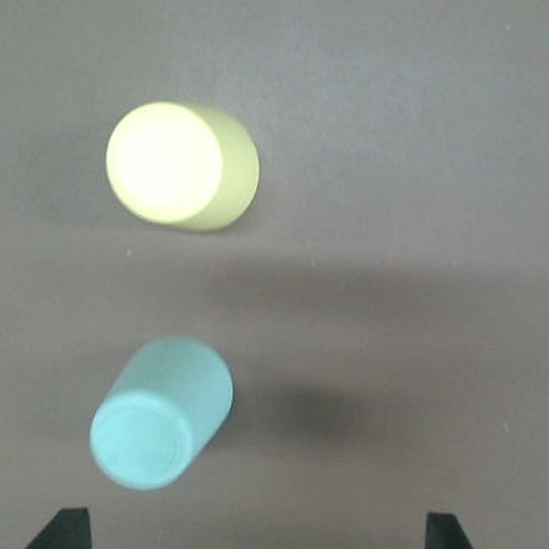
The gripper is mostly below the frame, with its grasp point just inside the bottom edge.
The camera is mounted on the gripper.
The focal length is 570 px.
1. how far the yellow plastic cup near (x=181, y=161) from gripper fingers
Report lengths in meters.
I estimate 0.18 m.
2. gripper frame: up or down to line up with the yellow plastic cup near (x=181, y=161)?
It's up in the gripper's frame.
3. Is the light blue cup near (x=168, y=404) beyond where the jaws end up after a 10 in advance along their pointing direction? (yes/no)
no
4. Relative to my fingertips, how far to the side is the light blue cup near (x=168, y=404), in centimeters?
Maybe 6 cm to the left.
